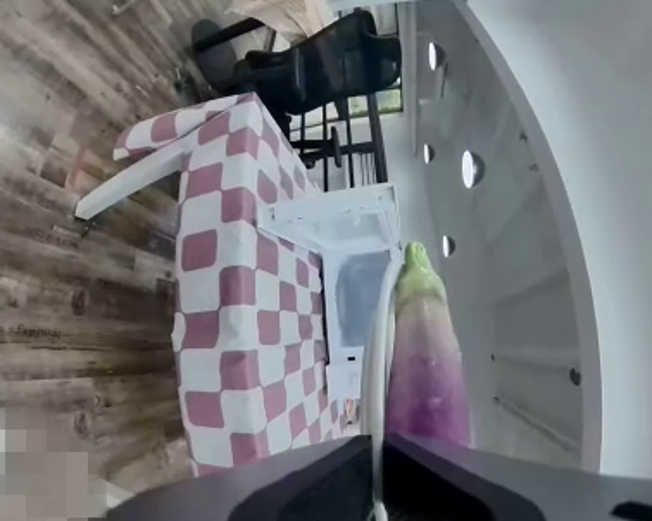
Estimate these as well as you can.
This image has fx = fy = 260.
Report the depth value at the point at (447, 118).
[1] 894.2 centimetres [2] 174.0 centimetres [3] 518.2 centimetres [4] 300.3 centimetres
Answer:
3
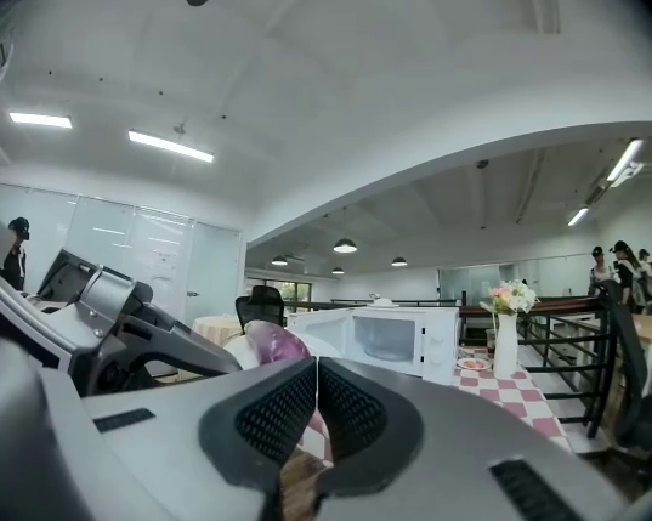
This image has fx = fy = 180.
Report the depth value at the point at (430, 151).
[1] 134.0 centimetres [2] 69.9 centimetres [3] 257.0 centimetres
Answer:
1
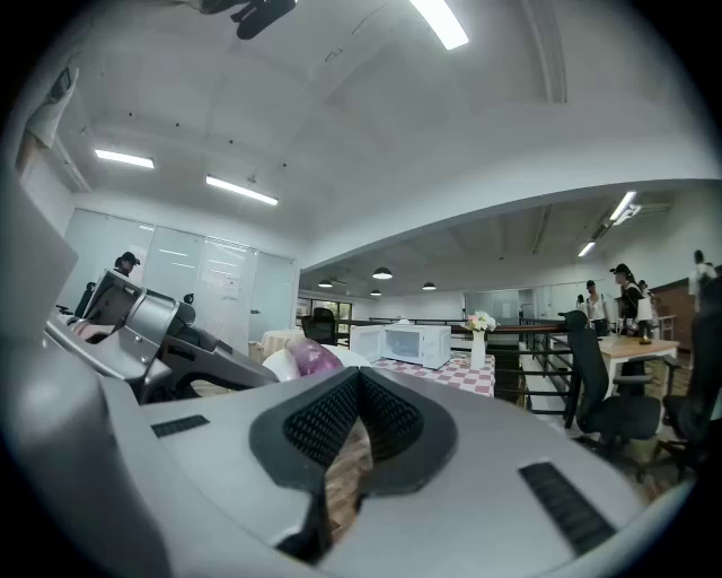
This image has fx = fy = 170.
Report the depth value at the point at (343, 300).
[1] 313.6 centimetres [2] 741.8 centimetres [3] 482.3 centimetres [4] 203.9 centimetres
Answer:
2
